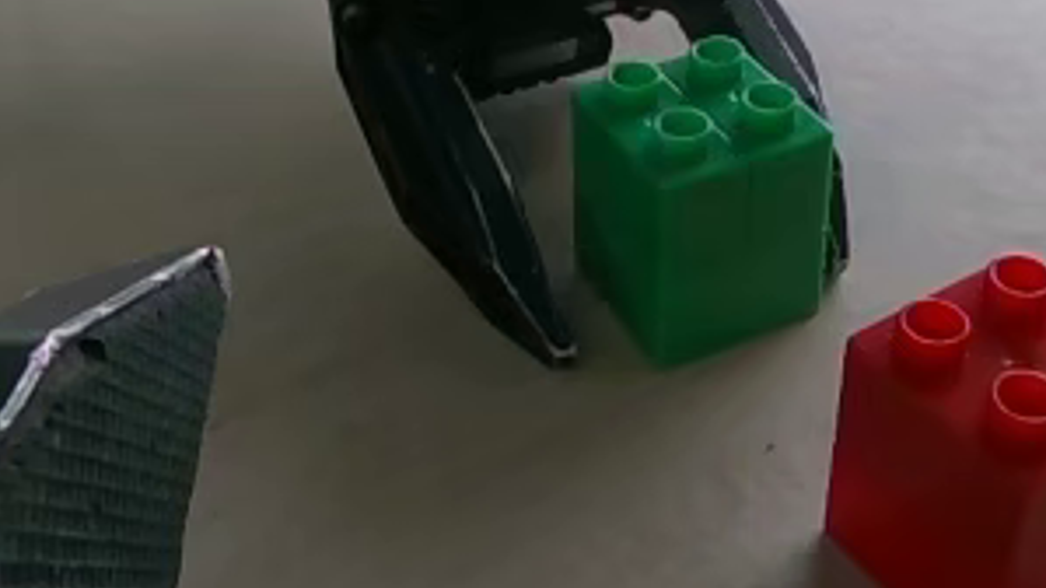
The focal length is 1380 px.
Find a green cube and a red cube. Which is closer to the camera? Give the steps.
Green cube: at (704, 166), depth ≈ 20.6 cm
Red cube: at (1009, 428), depth ≈ 15.7 cm
Comparison: 15.7 < 20.6
Answer: red cube
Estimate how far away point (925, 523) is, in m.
0.172
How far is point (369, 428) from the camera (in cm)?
21.1
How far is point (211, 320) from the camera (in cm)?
10.0
